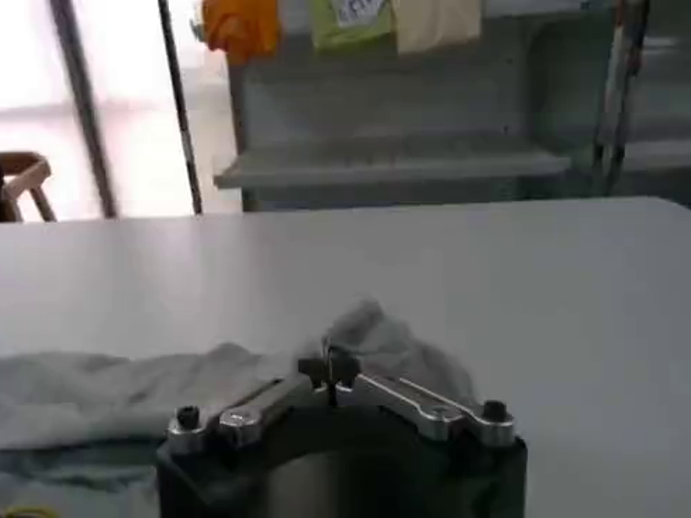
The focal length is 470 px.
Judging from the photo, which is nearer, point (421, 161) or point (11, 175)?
point (421, 161)

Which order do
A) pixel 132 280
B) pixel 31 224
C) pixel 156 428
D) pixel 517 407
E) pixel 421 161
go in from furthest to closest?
pixel 421 161 > pixel 31 224 > pixel 132 280 > pixel 517 407 > pixel 156 428

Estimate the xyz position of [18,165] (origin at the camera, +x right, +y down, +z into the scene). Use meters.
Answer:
(-1.287, -0.369, 1.748)

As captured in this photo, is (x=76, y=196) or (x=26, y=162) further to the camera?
(x=76, y=196)

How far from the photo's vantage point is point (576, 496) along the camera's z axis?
0.23 meters

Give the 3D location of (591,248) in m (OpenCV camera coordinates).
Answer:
(0.258, -0.011, 0.506)

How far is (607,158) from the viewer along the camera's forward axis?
106.8cm

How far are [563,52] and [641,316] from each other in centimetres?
122.1

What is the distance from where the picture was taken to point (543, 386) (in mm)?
305

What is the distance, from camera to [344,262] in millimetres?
507

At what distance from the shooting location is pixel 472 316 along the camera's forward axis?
39.0cm

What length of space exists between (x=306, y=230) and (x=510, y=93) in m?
1.12

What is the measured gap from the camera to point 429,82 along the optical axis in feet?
4.79

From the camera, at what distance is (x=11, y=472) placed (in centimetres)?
24.5

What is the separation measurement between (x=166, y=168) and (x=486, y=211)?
5.125 feet

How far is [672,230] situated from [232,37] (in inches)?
37.84

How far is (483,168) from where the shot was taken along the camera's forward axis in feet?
3.87

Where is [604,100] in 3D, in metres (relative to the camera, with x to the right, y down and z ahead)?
(0.552, -0.338, 1.034)

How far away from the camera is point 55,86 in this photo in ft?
5.85

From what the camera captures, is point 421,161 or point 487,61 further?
point 487,61

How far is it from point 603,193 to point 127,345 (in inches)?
42.38

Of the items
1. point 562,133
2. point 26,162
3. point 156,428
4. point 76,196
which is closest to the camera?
point 156,428

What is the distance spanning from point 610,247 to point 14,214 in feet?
5.28
